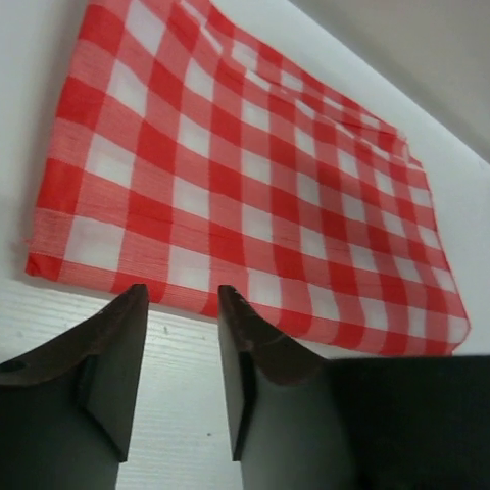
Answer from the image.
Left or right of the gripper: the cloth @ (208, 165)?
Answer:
Right
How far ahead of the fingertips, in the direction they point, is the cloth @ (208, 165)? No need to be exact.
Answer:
16cm
